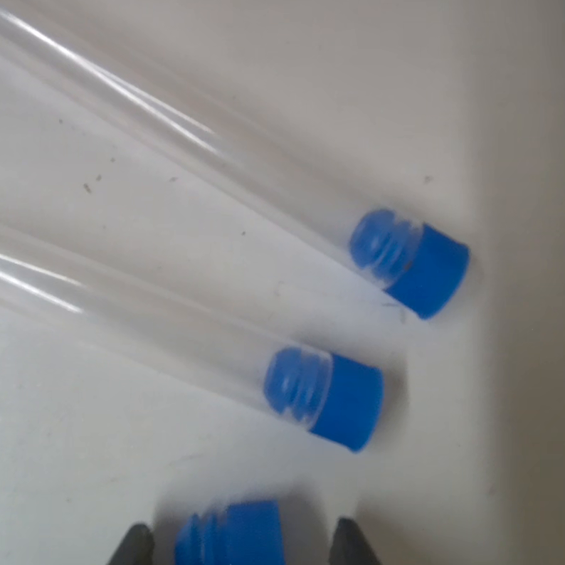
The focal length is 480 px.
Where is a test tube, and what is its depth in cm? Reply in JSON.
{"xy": [380, 241], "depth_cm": 9.8}
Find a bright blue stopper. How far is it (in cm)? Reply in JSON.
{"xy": [318, 389], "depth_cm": 9.4}
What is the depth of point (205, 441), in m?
0.10
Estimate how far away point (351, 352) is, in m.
0.11
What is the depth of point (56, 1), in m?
0.11
